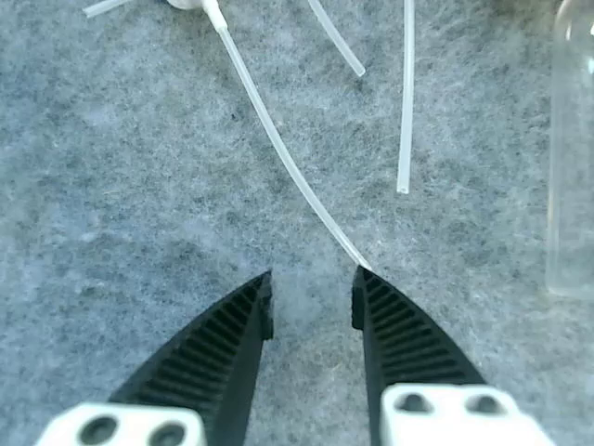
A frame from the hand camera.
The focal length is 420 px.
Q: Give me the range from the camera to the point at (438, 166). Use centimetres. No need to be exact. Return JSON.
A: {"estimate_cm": 14}
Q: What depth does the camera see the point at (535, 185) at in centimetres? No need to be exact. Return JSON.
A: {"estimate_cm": 14}
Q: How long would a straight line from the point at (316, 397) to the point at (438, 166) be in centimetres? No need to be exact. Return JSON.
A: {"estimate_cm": 8}
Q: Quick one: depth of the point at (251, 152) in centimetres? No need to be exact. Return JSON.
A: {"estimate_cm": 14}
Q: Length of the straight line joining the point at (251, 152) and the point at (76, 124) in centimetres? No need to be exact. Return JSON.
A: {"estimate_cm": 6}
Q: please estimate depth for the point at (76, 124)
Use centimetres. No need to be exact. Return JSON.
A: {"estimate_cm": 15}
